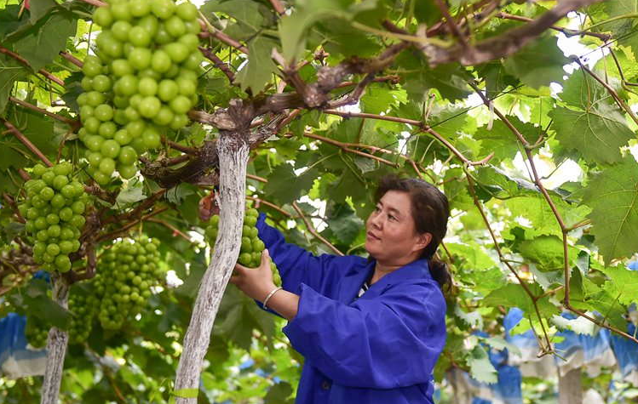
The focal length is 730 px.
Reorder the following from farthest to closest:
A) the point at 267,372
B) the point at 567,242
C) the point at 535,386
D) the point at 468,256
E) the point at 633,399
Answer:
the point at 535,386 → the point at 633,399 → the point at 267,372 → the point at 468,256 → the point at 567,242

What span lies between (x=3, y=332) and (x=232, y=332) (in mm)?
1570

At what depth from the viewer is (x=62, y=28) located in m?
1.61

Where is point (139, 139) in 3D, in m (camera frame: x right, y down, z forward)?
(-0.31, -0.11, 1.26)

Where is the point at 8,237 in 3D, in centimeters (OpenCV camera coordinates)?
(-97, 11, 229)

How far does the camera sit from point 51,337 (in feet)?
8.56

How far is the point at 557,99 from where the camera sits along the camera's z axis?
2089 millimetres

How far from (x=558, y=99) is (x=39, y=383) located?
4073mm

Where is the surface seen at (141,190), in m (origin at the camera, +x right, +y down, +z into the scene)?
(-0.62, -0.04, 2.56)

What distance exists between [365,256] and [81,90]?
54.4 inches

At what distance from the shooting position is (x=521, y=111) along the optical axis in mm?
2517

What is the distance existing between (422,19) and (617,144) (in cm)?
82

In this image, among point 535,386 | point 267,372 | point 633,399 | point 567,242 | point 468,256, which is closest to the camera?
point 567,242

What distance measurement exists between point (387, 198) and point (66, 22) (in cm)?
107

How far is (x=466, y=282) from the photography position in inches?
111

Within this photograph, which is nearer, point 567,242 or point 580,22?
point 580,22

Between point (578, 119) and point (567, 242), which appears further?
point (567, 242)

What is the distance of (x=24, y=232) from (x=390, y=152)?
1236mm

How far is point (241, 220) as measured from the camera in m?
1.49

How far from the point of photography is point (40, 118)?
2112mm

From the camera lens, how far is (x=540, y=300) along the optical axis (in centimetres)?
241

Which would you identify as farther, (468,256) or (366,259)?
(468,256)

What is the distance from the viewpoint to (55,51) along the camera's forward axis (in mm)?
1638
